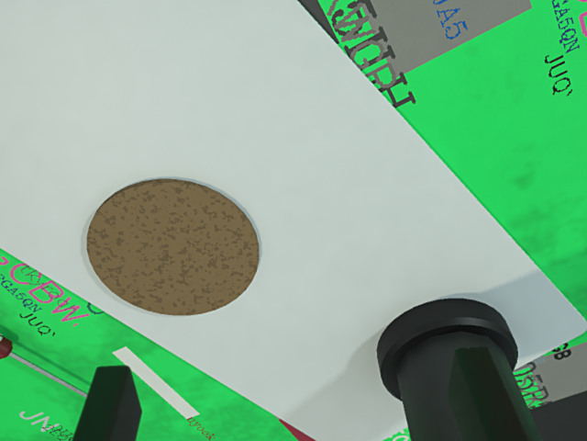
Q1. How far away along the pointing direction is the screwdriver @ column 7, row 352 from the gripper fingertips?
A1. 19.9 centimeters

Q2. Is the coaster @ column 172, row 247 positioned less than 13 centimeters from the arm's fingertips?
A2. no

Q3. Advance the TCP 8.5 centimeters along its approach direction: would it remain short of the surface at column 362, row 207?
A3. yes

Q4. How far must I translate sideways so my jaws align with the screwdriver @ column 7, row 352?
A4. left 17.6 centimeters

